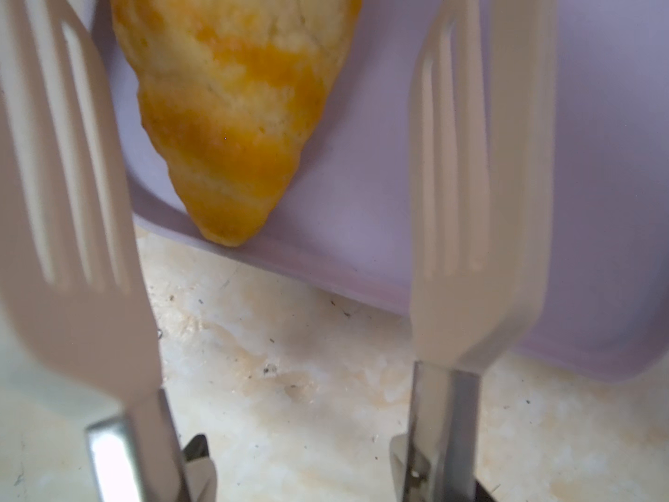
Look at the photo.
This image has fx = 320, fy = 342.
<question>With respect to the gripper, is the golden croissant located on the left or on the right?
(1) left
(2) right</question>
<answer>1</answer>
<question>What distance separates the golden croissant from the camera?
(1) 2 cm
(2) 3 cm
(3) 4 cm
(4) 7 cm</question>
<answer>4</answer>
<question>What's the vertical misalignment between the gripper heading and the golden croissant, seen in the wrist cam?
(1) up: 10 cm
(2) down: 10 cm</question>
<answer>1</answer>
